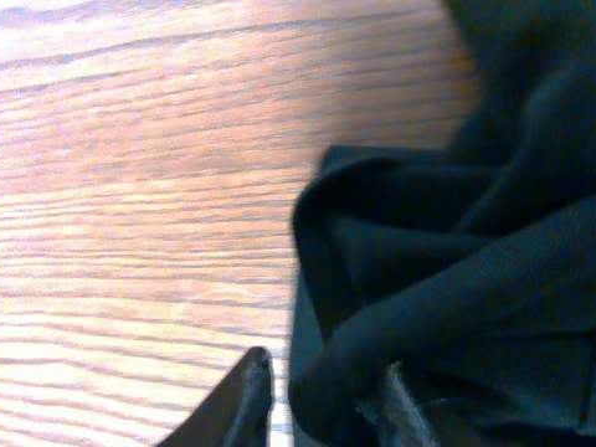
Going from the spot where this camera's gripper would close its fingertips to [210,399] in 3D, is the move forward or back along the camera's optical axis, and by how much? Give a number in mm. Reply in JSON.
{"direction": "back", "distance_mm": 27}

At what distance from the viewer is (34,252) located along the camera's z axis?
215 millimetres

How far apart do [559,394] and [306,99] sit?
12.7 cm

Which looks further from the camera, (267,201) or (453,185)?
(267,201)

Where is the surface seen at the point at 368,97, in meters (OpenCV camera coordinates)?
(0.026, -0.046, 0.147)

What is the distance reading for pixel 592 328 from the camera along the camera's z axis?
104 millimetres

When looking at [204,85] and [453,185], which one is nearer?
[453,185]

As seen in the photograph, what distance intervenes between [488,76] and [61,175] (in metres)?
0.196

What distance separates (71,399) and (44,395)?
0.062ft

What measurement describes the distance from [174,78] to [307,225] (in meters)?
0.089

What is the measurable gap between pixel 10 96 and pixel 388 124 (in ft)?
0.632

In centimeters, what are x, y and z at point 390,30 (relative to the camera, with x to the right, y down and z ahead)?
(3.3, -6.9, 14.2)

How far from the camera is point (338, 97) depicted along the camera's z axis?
0.151 meters

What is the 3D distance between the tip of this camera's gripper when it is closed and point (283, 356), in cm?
7.7

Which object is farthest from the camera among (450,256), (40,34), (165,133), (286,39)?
(40,34)

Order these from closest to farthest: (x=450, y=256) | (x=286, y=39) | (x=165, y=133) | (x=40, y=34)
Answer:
(x=450, y=256) → (x=286, y=39) → (x=165, y=133) → (x=40, y=34)

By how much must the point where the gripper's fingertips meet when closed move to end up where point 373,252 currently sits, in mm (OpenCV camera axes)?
(19, -24, 38)

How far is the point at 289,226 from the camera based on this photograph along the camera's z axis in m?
0.162

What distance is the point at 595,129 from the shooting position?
0.108 meters

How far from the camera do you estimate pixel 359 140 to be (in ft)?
0.491

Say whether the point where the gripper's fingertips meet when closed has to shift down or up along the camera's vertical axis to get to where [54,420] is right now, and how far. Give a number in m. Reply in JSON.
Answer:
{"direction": "down", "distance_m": 0.070}

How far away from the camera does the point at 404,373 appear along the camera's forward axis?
0.246ft

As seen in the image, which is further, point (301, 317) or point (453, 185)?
point (301, 317)

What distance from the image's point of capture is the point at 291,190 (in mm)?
161

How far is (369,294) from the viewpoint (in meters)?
0.131

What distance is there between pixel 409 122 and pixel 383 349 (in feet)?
0.277

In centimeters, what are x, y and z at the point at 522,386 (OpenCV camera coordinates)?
(6.1, 4.4, 10.5)
